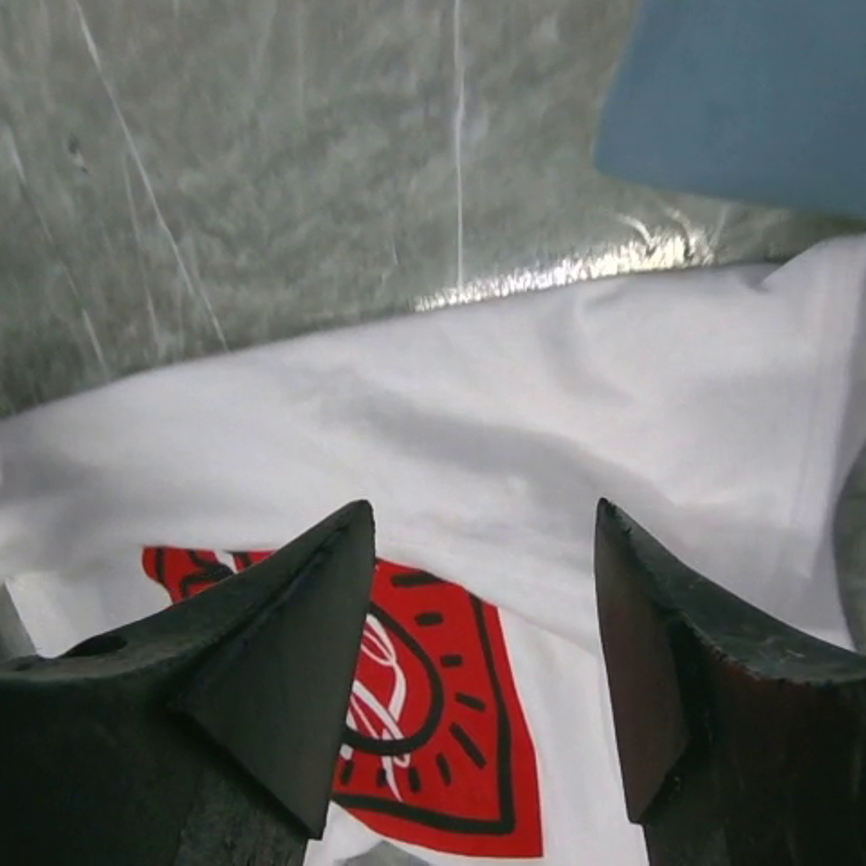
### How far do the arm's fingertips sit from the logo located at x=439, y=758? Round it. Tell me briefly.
Estimated at 9 inches.

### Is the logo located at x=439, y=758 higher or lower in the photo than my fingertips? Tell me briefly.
The logo located at x=439, y=758 is lower in the photo.

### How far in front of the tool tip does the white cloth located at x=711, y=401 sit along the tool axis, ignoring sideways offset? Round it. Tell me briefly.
Still 3 inches.

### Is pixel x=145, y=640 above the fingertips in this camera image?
No.

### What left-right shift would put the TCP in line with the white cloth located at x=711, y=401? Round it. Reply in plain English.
Roughly 3 inches to the right for the white cloth located at x=711, y=401.

